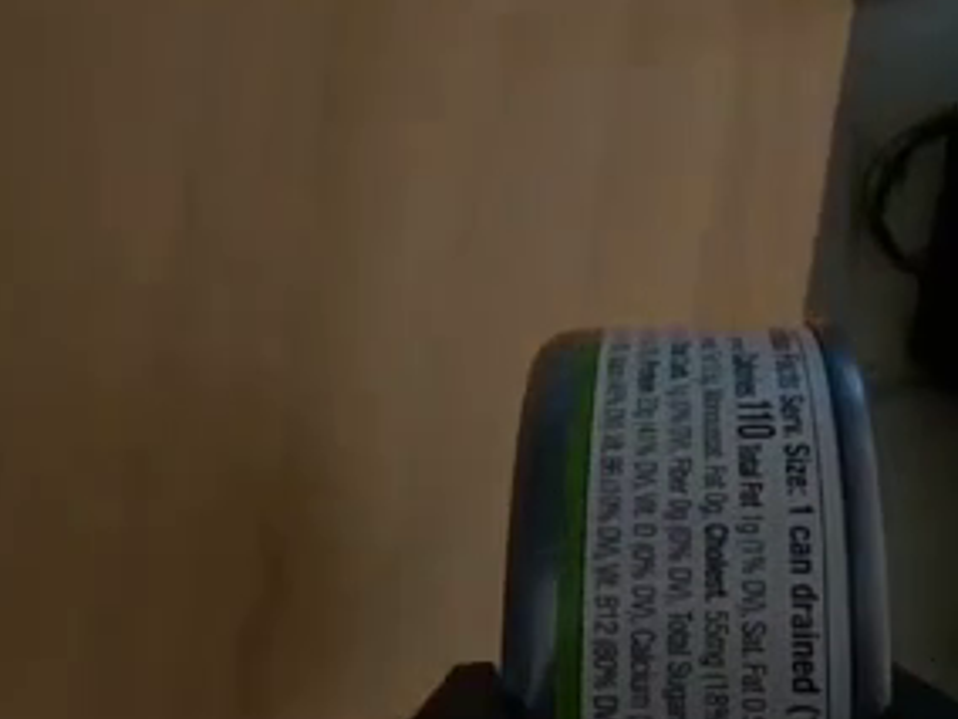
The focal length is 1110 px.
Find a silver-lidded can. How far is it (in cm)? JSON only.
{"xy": [699, 619], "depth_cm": 9.1}
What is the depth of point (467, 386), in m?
0.188
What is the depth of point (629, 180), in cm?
21.3
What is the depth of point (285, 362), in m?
0.161
